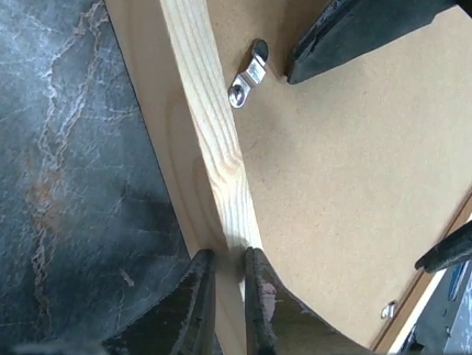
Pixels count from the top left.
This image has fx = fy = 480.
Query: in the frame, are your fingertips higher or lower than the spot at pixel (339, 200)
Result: lower
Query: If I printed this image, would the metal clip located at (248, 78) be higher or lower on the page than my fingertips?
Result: higher
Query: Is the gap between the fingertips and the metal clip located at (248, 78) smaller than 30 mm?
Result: no
